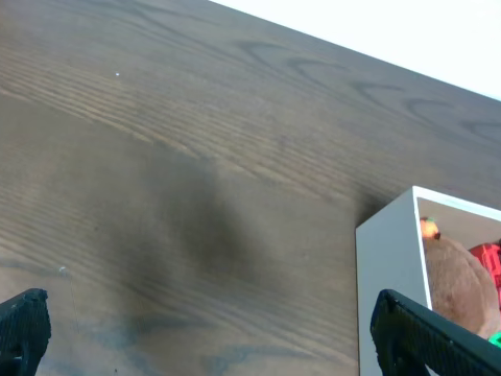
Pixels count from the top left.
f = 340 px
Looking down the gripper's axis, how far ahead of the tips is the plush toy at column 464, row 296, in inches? 6.4 in.
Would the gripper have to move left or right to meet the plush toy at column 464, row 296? I'd say right.
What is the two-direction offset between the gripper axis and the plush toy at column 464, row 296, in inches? You'd move 9.4 in to the right and 6.0 in down.
